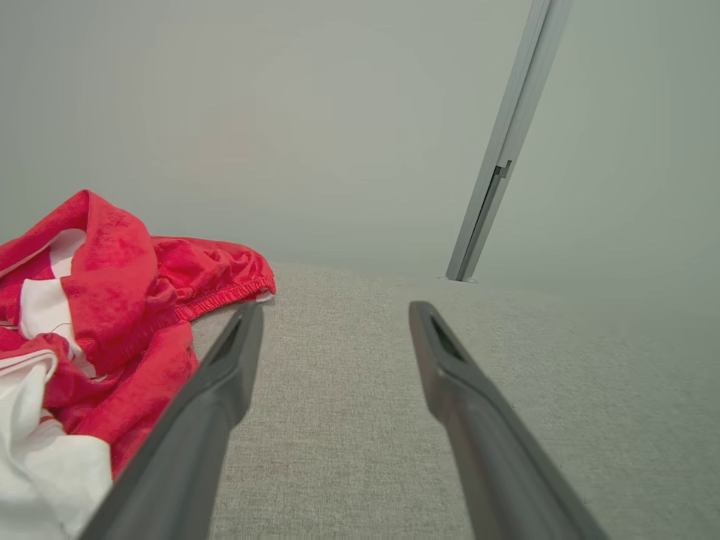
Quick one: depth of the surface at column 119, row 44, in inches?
22.8 in
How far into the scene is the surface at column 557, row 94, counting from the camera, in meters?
0.698 m
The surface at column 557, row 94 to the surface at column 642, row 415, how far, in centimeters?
60.9 cm
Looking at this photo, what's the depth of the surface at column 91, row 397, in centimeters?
20.5 cm
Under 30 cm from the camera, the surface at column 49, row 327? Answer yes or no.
yes
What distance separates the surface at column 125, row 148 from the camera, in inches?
25.3 in
